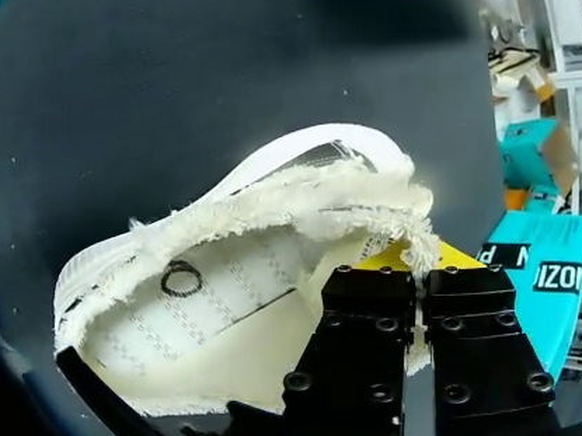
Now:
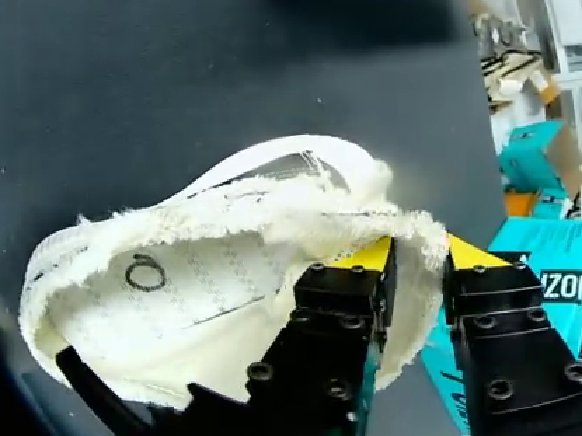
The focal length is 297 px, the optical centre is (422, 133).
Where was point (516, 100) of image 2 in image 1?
[512, 96]
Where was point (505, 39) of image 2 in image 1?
[504, 37]
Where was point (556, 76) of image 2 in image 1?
[552, 74]
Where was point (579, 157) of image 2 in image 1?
[573, 156]
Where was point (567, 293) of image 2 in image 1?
[566, 283]
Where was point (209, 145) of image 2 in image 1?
[240, 133]
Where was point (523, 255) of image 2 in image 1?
[523, 247]
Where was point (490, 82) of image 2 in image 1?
[491, 78]
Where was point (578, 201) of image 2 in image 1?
[570, 198]
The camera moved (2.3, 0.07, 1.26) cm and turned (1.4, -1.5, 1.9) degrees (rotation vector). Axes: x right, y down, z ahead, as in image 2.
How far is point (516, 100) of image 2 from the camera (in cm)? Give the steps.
In image 1: (512, 96)
Lens distortion: small
With the camera's turn undone = (512, 96) rotated by (-1.4, 1.5, -1.9) degrees = (519, 100)
Parallax in x = 519 - 516 = 3 px, too small to triangulate
Estimated depth ≈ 190.8 cm
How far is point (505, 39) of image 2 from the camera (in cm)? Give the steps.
In image 1: (504, 37)
Lens distortion: too large to triangulate
Estimated depth ≈ 161.6 cm
